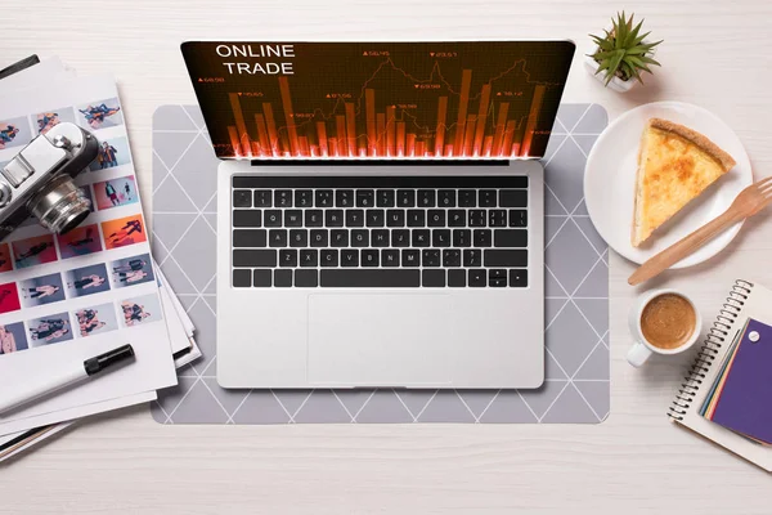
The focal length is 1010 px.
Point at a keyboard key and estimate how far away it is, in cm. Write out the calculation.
Location: (371, 278)
Edges: (319, 278), (420, 278)
Apparent size = 420 - 319 = 101 px
Actual size ≈ 9.3 cm
Distance = focal length × actual size / apparent size = 1010 × 9.3 / 101 = 93.0 cm
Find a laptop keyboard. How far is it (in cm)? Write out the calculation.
Location: (378, 231)
Edges: (234, 231), (525, 231)
Apparent size = 525 - 234 = 291 px
Actual size ≈ 26.9 cm
Distance = focal length × actual size / apparent size = 1010 × 26.9 / 291 = 93.4 cm
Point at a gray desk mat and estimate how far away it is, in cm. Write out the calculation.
Location: (390, 406)
Edges: (170, 282), (606, 321)
Apparent size = √((606 - 170)² + (321 - 282)²) = 438 px
Actual size ≈ 41.4 cm
Distance = focal length × actual size / apparent size = 1010 × 41.4 / 438 = 95.5 cm
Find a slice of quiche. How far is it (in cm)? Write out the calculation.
Location: (672, 173)
Edges: (632, 241), (696, 131)
Apparent size = √((696 - 632)² + (241 - 131)²) = 127 px
Actual size ≈ 11.8 cm
Distance = focal length × actual size / apparent size = 1010 × 11.8 / 127 = 93.8 cm
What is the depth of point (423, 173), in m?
0.940
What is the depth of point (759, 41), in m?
0.965
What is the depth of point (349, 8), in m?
0.968
